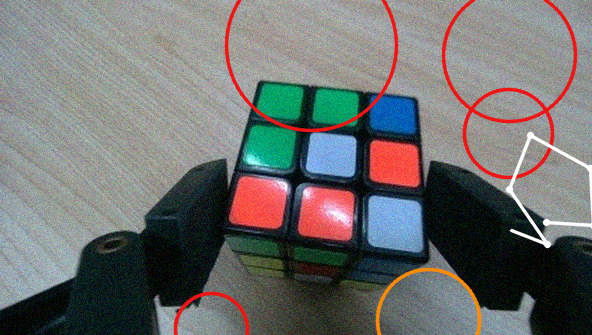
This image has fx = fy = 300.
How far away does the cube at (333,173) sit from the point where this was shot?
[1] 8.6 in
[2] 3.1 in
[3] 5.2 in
2
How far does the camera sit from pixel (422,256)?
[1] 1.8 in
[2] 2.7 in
2
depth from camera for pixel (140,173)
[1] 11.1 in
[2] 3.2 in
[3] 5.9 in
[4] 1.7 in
3
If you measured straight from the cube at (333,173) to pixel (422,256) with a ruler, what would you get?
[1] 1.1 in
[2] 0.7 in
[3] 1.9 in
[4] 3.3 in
1
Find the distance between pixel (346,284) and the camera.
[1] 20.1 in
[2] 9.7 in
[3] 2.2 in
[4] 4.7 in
4
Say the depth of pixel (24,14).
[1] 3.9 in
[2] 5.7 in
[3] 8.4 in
3
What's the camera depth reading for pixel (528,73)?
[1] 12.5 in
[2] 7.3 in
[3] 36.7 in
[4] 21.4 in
2
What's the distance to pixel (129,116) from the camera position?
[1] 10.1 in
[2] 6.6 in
2
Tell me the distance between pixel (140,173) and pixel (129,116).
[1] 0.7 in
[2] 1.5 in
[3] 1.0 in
2
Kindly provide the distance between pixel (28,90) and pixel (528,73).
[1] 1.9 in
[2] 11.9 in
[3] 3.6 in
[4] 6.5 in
2
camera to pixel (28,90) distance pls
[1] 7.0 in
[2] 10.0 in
1
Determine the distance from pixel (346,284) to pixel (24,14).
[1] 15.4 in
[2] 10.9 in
2
